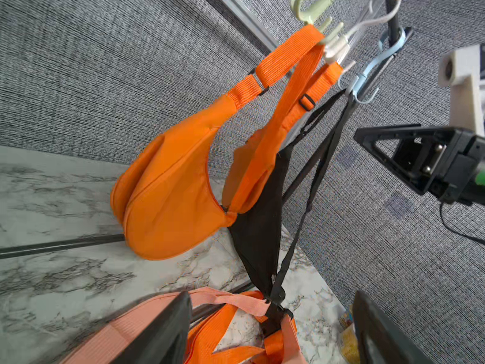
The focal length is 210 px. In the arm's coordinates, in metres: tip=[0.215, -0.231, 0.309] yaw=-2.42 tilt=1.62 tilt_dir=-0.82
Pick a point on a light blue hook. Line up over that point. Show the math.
Light blue hook: at (395, 47)
Where the gripper would land: below the picture
Gap right in the picture: about 0.100 m
Gap up in the picture: about 0.347 m
Picture right, in the arm's axes = (cos(yaw), sin(yaw)) = (cos(-2.42), sin(-2.42)) = (-0.751, -0.661)
Picture up, in the arm's axes = (-sin(yaw), cos(yaw)) = (0.661, -0.751)
Move = gap right * picture right + gap up * picture up = 0.100 * (-0.751, -0.661) + 0.347 * (0.661, -0.751) = (0.154, -0.327) m
Goal = tip + move = (0.215, -0.231) + (0.154, -0.327) = (0.369, -0.558) m
Distance to move = sqrt(0.154^2 + (-0.327)^2) = 0.361 m
Lined up before the move (within 0.02 m)? 0.361 >= 0.02, so no
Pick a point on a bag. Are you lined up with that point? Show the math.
Bag: at (168, 212)
Where the gripper would land: below the picture
Gap right in the picture: about -0.079 m
Gap up in the picture: about 0.196 m
Picture right, in the arm's axes = (cos(yaw), sin(yaw)) = (cos(-2.42), sin(-2.42)) = (-0.751, -0.661)
Picture up, in the arm's axes = (-sin(yaw), cos(yaw)) = (0.661, -0.751)
Move = gap right * picture right + gap up * picture up = -0.079 * (-0.751, -0.661) + 0.196 * (0.661, -0.751) = (0.189, -0.095) m
Goal = tip + move = (0.215, -0.231) + (0.189, -0.095) = (0.404, -0.326) m
Distance to move = sqrt(0.189^2 + (-0.095)^2) = 0.212 m
Lined up (within 0.02 m)? 0.212 >= 0.02, so no
